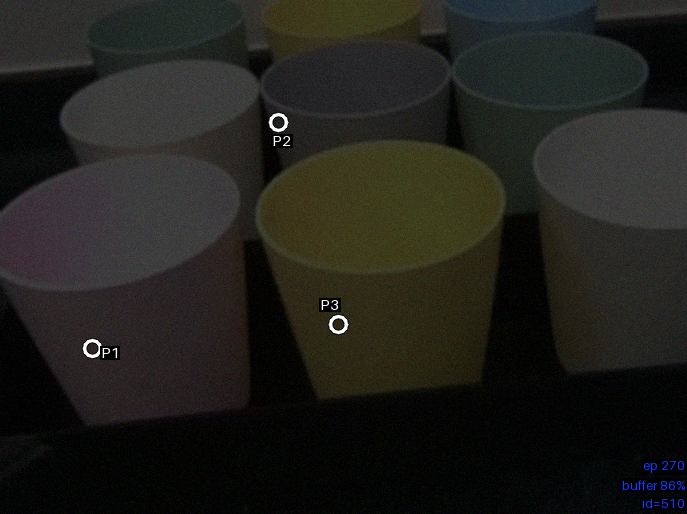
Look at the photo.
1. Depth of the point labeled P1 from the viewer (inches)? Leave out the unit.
10.0
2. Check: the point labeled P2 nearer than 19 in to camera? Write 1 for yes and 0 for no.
1
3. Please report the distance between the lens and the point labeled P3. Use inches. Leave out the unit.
9.7
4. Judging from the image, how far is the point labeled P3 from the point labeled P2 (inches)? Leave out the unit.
4.6
